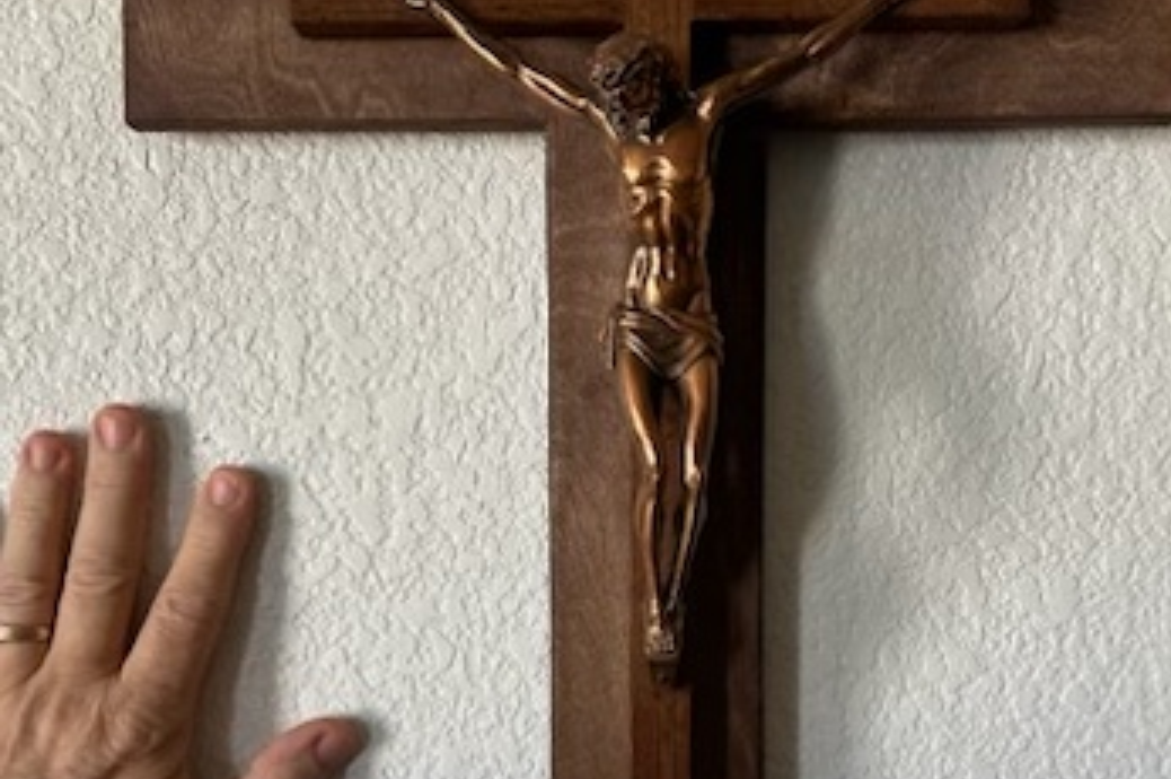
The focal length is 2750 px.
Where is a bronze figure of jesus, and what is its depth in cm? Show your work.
Pixel: (661, 245)
Opposite edges: (654, 42), (668, 672)
Size in the image = sqrt((668 - 654)**2 + (672 - 42)**2) = 630 px
Physical size ~ 20.1 cm
Depth = focal length * physical size / size in the image = 2750 * 20.1 / 630 = 87.7 cm
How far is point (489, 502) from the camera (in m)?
0.962
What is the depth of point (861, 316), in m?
0.958
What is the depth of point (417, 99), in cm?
93.7
